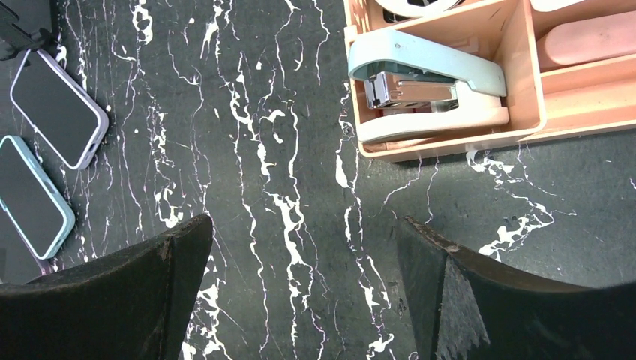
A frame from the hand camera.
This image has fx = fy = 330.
| jaw tips to the stapler at column 424, row 78 forward along the tool axis | 6.5 cm |
| L/R of the stapler at column 424, row 78 w.r.t. gripper | right |
| fingertips to the phone at column 52, row 100 | 38.3 cm |
